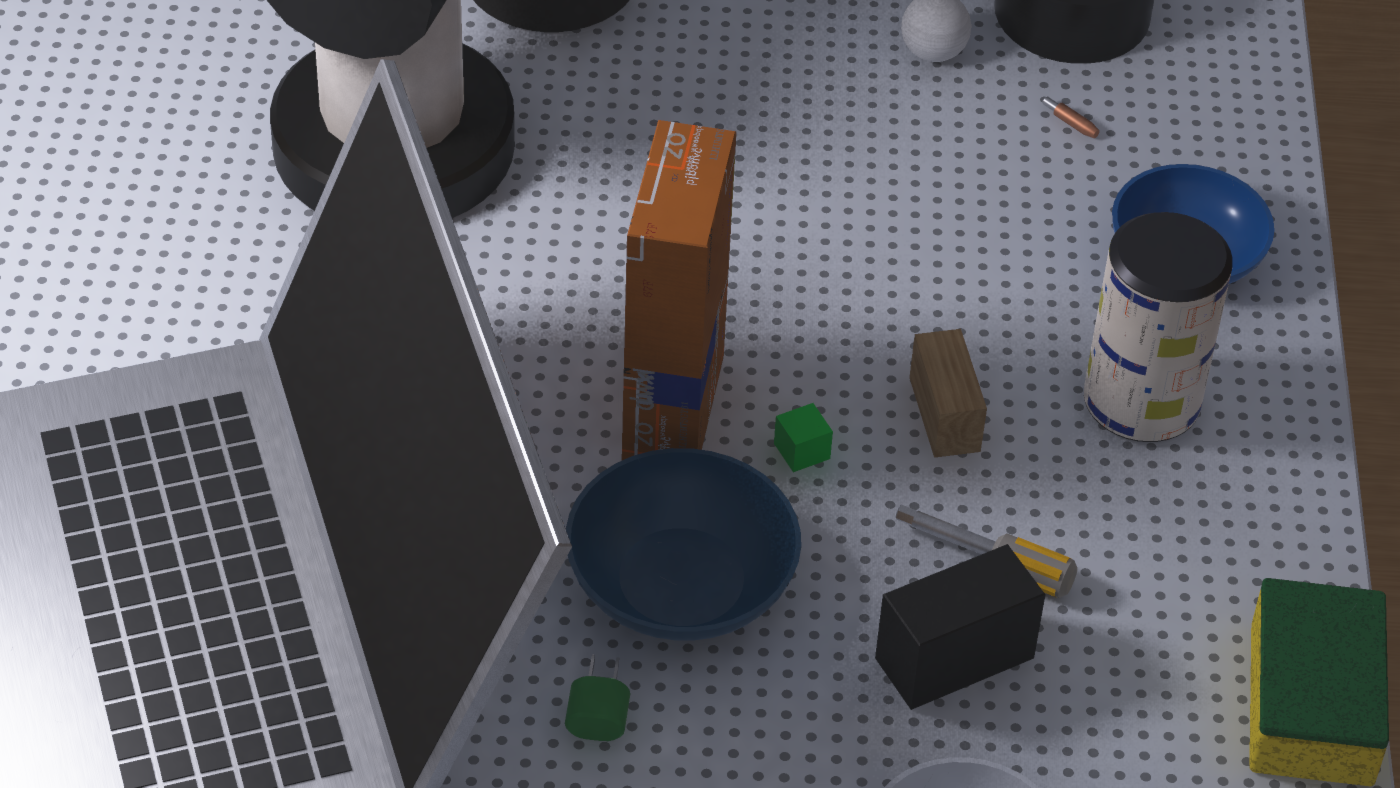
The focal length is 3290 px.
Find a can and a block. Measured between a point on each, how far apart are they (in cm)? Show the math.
Can: at (1157, 326), depth ≈ 174.9 cm
Block: at (947, 393), depth ≈ 179.4 cm
Offset in the image plane ≈ 11.4 cm
Depth offset = 179.4 − 174.9 = 4.5 cm
Total distance = √(offset in the image plane² + depth offset²) = √(11.4² + 4.5²) = 12.3 cm
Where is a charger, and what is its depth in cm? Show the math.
Position in the image: (597, 706)
Opposite edges: (570, 693), (628, 702)
Span in pixels = √((628 − 570)² + (702 − 693)²) = 59 px
Actual span ≈ 3.0 cm
Distance = focal length × actual span / span in pixels = 3290 × 3.0 / 59 = 167.3 cm
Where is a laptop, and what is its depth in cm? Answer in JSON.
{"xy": [281, 521], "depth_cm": 175.0}
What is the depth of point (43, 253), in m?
1.891
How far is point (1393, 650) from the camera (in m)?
2.657
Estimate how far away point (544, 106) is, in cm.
198.7
